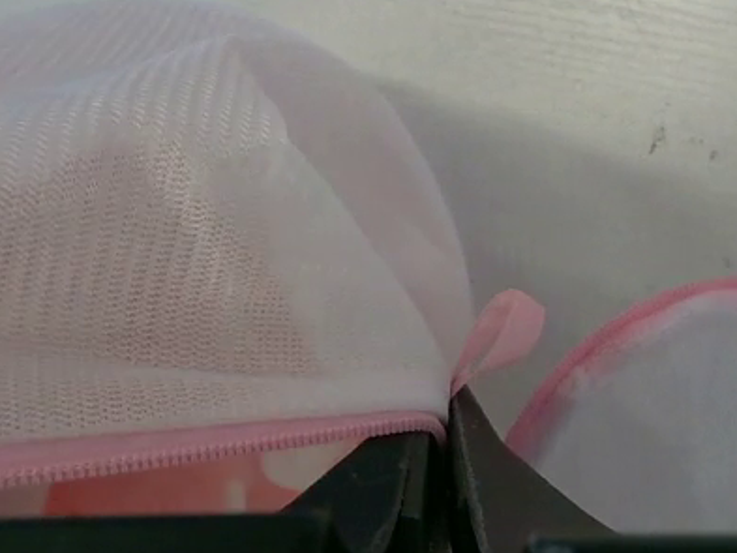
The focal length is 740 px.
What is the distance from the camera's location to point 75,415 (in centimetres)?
10.1

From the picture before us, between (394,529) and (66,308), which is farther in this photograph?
(66,308)

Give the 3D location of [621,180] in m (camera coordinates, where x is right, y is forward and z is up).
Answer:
(0.066, 0.188, 0.025)

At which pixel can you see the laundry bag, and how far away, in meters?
(111, 218), 0.105 meters

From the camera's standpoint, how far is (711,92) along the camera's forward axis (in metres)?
0.17

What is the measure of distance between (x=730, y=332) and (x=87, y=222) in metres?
0.15

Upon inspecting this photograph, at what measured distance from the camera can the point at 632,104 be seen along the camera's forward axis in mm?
184

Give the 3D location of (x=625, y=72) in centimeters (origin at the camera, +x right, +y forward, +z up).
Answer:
(6.6, 18.4, 5.3)

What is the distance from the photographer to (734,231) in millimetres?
171

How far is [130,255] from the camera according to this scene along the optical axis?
0.346 ft

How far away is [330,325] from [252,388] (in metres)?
0.02

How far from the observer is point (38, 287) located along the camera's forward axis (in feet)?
0.33

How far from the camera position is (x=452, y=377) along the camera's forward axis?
0.432 feet

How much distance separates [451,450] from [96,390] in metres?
0.05

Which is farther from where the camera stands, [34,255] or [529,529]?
[34,255]

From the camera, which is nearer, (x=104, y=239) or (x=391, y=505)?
(x=391, y=505)

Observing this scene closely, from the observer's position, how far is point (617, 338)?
0.19 m
